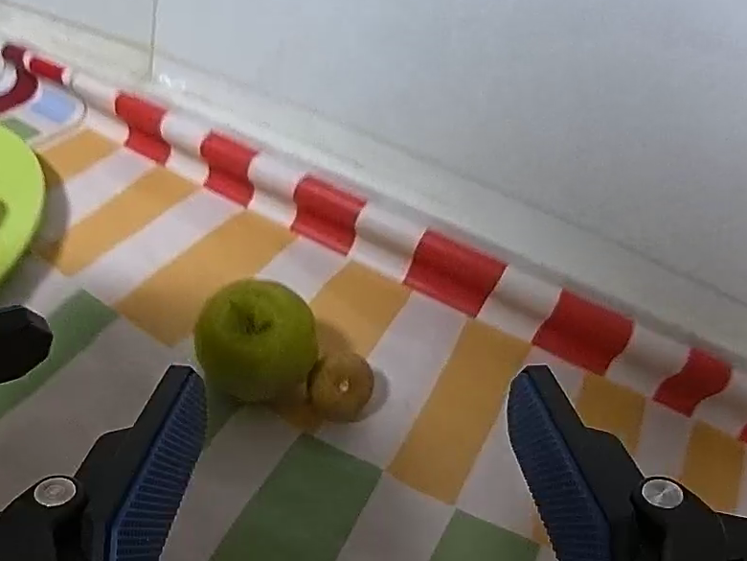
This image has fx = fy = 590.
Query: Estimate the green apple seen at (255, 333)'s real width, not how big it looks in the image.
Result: Probably around 47 millimeters.
